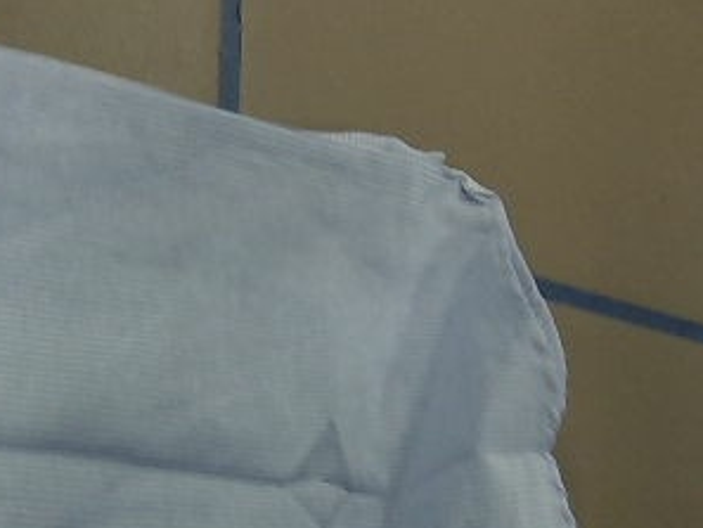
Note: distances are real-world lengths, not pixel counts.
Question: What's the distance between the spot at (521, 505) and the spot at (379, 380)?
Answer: 89mm

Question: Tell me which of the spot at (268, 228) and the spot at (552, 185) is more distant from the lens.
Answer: the spot at (552, 185)

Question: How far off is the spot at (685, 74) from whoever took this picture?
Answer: 625mm

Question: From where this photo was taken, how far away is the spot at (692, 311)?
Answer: 571mm

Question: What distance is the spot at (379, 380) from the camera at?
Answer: 427mm

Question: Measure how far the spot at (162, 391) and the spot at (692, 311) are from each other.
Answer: 301mm

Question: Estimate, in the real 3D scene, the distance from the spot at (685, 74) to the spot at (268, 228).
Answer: 300mm

